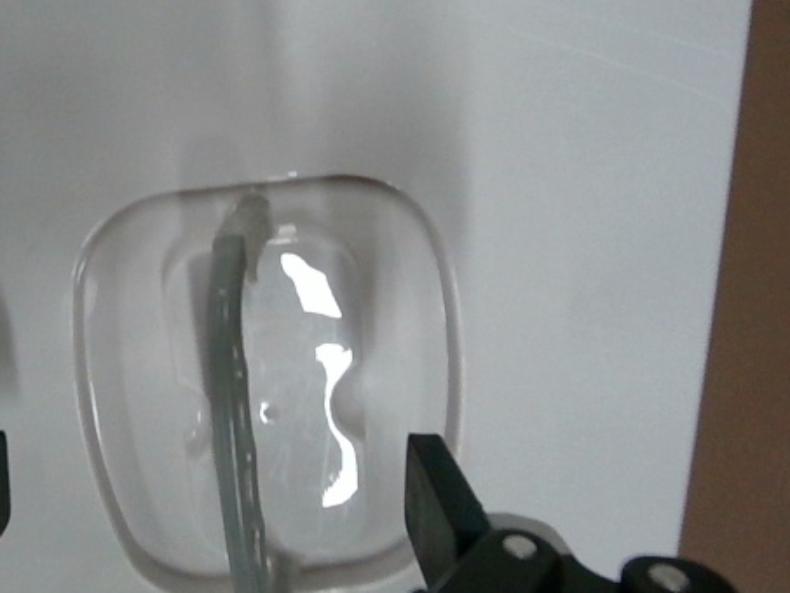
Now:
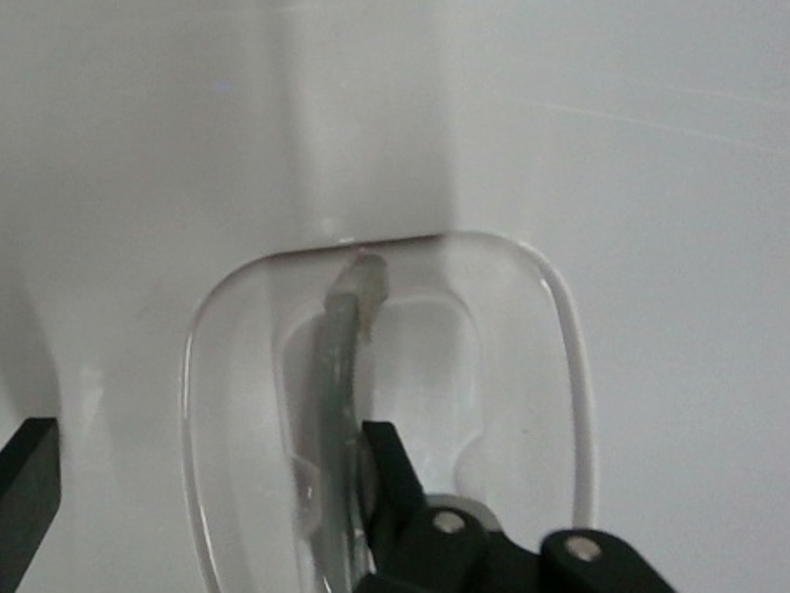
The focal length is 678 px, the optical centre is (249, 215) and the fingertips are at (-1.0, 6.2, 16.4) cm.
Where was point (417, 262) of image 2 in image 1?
[299, 201]
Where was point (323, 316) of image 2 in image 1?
[211, 255]
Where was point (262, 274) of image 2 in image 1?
[149, 211]
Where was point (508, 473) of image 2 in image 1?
[385, 399]
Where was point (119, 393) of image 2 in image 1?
[12, 326]
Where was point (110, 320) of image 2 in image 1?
out of view
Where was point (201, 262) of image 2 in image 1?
[85, 196]
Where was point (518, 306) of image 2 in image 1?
[396, 249]
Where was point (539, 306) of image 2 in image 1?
[417, 250]
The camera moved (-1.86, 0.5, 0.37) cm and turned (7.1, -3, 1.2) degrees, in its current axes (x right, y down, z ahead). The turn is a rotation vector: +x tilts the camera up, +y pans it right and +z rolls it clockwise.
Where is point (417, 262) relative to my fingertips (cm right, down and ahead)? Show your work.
Same point in image 1: (299, 201)
Lens distortion: small
Corrected for the turn = (299, 201) rotated by (-7.1, 3, -1.2) degrees = (336, 284)
Shift in x = 336 - 417 = -81 px
Pixels from centre = 336 - 249 = 87 px
Depth = (focal length * move right - pixels from centre * move ahead) / shift = (678 * (-1.86) - 87 * 0.37) / (-81) = (-1261.08 - 32.19) / (-81) = -1293.27 / (-81) = 16.0 cm
Right of the camera = (x - centre x) * depth / focal length = (417 - 249) * 16.0 / 678 = 4.0 cm
Down from the camera = (y - centre y) * depth / focal length = (262 - 215) * 16.0 / 678 = 1.1 cm
Offset = (right, down, depth) - fingertips = (4.0, 1.1, 16.0) - (-1.0, 6.2, 16.4) = (5.0, -5.1, -0.4) cm
Would closing now pinch that exact spot? no
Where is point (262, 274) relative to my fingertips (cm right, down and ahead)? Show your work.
Same point in image 1: (149, 211)
Lens distortion: small
Corrected for the turn = (149, 211) rotated by (-7.1, 3, -1.2) degrees = (185, 297)
Shift in x = 185 - 262 = -77 px
Pixels from centre = 185 - 249 = -64 px
Depth = (focal length * move right - pixels from centre * move ahead) / shift = (678 * (-1.86) - (-64) * 0.37) / (-77) = (-1261.08 - (-23.68)) / (-77) = -1237.4 / (-77) = 16.1 cm
Right of the camera = (x - centre x) * depth / focal length = (262 - 249) * 16.1 / 678 = 0.3 cm
Down from the camera = (y - centre y) * depth / focal length = (274 - 215) * 16.1 / 678 = 1.4 cm
Offset = (right, down, depth) - fingertips = (0.3, 1.4, 16.1) - (-1.0, 6.2, 16.4) = (1.3, -4.8, -0.3) cm
Would closing now pinch that exact spot? no
